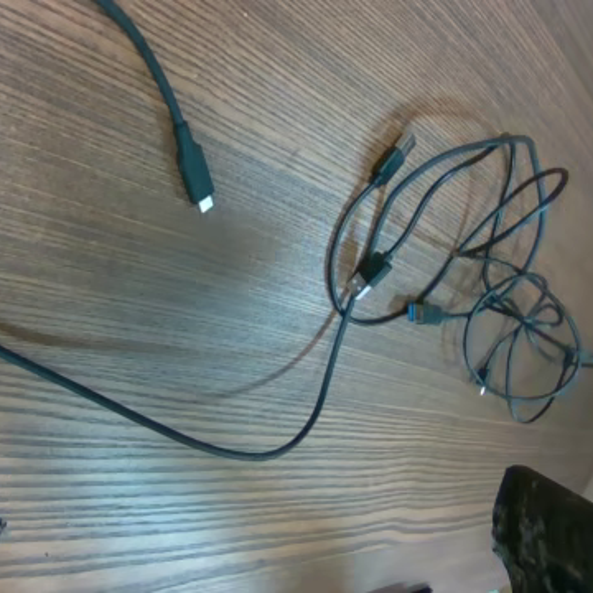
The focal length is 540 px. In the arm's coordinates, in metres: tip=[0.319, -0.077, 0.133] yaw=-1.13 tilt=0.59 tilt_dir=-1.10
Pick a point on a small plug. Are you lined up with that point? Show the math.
Small plug: pixel (386, 167)
Where the gripper would land: (35, 246)
Gap right in the picture ≈ 0.185 m
Gap up in the picture ≈ 0.012 m
Picture right, in the arm's axes = (cos(yaw), sin(yaw)) = (cos(-1.13), sin(-1.13)) = (0.427, -0.904)
Picture up, in the arm's axes = (-sin(yaw), cos(yaw)) = (0.904, 0.427)
Move = gap right × picture right + gap up × picture up = 0.185 × (0.427, -0.904) + 0.012 × (0.904, 0.427) = (0.090, -0.162) m
New position = tip + move = (0.319, -0.077) + (0.090, -0.162) = (0.409, -0.239) m
Length of the move = √(0.090² + (-0.162)²) = 0.185 m
Lined up (within 0.02 m)? 0.185 ≥ 0.02, so no
